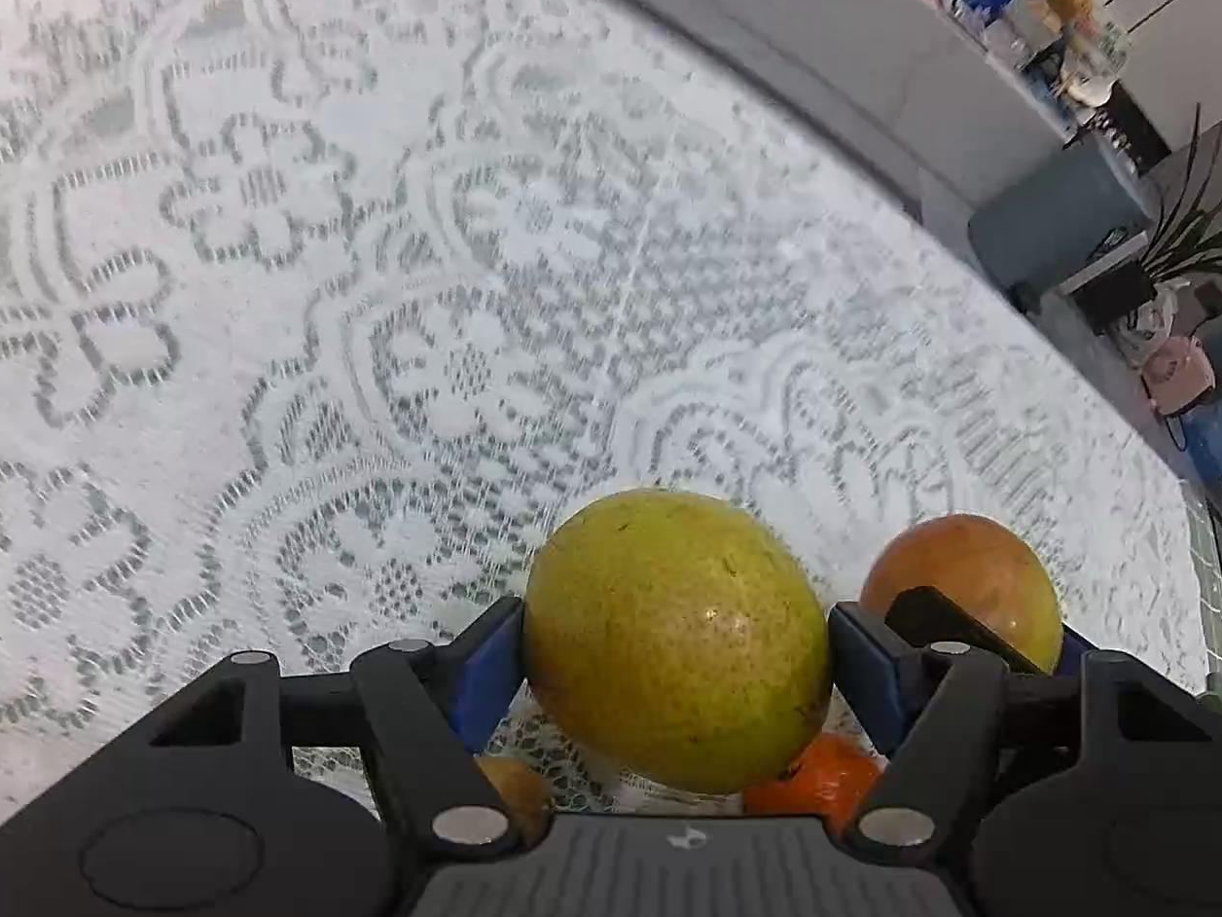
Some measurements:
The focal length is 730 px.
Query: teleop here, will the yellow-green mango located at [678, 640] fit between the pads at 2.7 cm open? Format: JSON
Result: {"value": false}
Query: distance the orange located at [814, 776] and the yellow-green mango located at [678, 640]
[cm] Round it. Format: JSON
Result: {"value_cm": 10}
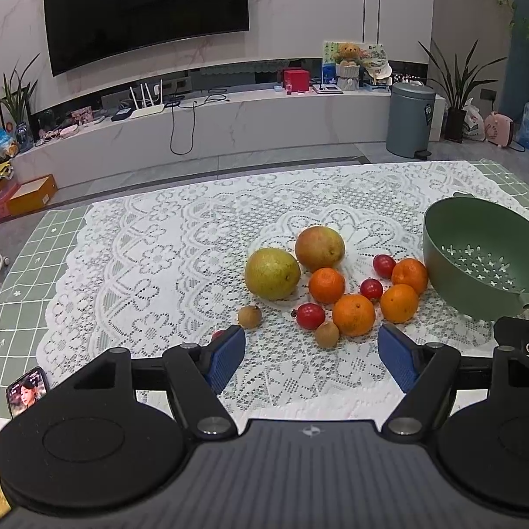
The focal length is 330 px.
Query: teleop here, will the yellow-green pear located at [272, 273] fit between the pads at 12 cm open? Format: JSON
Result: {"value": true}
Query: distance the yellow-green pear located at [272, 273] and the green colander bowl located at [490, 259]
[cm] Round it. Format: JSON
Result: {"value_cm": 34}
